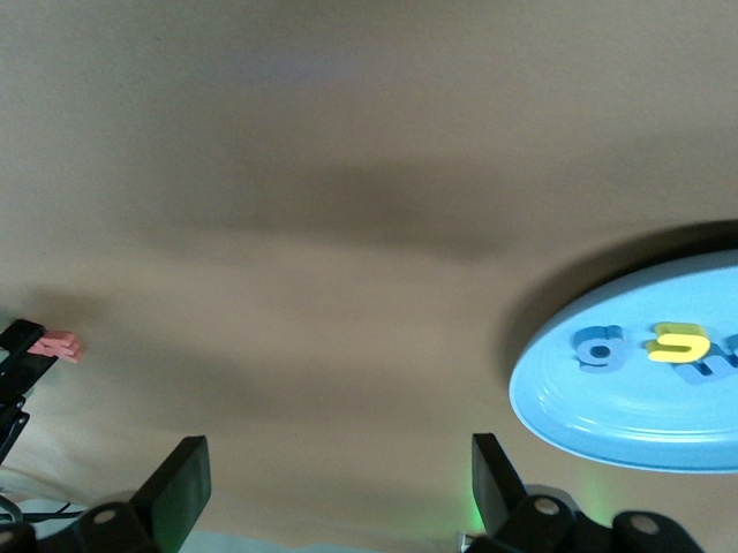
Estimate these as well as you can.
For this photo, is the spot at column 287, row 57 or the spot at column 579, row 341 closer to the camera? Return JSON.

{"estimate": "spot at column 287, row 57"}

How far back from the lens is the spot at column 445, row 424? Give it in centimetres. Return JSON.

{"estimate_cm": 35.1}

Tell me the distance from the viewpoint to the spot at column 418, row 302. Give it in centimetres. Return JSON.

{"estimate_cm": 24.7}

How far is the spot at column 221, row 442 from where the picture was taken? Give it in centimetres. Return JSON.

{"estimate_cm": 46.5}

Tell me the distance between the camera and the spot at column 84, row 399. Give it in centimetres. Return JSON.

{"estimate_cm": 43.8}

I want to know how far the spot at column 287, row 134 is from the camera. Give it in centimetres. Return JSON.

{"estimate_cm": 18.3}

